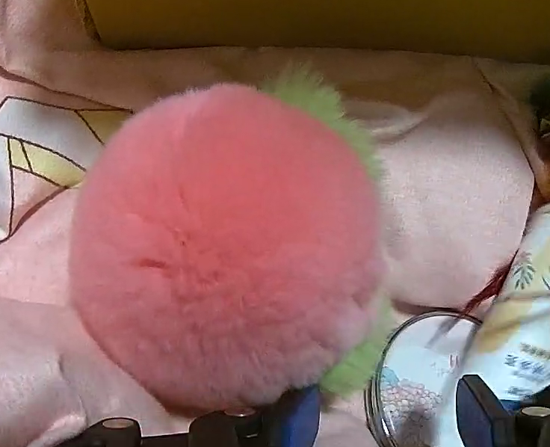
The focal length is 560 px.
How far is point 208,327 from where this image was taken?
11.3cm

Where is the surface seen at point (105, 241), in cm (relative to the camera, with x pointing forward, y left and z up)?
(11.9, 3.7, -0.4)

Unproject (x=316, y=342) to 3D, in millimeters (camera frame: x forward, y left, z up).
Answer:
(118, -9, -25)

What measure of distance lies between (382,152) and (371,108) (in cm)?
1.7

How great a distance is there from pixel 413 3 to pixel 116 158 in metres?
0.109

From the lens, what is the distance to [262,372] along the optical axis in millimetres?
115

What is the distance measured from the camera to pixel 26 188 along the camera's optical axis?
6.53 inches

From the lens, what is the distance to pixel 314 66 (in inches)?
7.95

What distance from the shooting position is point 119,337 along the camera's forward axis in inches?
4.66

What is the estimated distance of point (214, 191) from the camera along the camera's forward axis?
0.378 ft

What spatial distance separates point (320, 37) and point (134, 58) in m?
0.067

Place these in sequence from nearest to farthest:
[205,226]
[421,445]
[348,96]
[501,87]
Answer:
[205,226]
[421,445]
[348,96]
[501,87]

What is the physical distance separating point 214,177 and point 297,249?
2.3cm

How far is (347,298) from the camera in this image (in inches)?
4.79

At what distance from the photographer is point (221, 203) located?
115 mm

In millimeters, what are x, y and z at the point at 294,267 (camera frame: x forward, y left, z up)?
(114, -4, -9)

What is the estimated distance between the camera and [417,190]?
19.2cm

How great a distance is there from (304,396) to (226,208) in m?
0.044

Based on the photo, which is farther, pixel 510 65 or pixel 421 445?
pixel 510 65

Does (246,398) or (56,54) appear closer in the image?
(246,398)

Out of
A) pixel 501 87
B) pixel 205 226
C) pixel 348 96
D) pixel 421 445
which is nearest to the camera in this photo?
pixel 205 226

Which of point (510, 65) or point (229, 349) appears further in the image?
point (510, 65)
